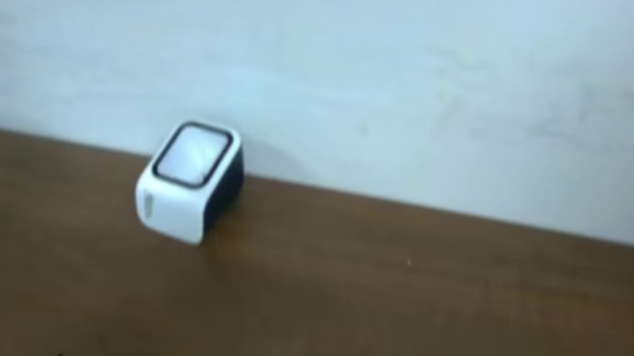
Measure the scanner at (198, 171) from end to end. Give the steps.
Physical size: about 14.9 cm
Opposite edges: (154, 231), (231, 128)
Apparent size = sqrt((231 - 154)^2 + (231 - 128)^2) = 129 px
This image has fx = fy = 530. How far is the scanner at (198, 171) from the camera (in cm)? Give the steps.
Distance = focal length * physical size / apparent size = 530 * 14.9 / 129 = 61.2 cm
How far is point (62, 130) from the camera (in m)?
0.742
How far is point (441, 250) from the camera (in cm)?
62.0
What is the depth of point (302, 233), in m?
0.628
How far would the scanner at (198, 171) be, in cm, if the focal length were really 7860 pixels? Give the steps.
Distance = focal length * physical size / apparent size = 7860 * 14.9 / 129 = 907.9 cm
